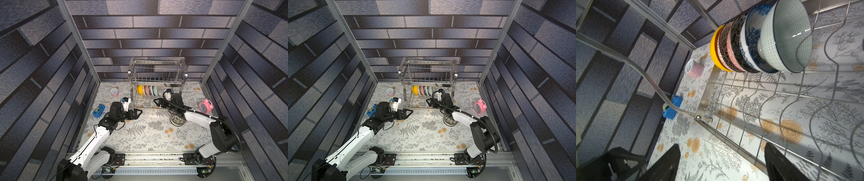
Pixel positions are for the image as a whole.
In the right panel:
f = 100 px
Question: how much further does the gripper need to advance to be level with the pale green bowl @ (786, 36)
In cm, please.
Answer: 15.0

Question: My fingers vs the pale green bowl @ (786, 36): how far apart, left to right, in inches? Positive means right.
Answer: 4.7

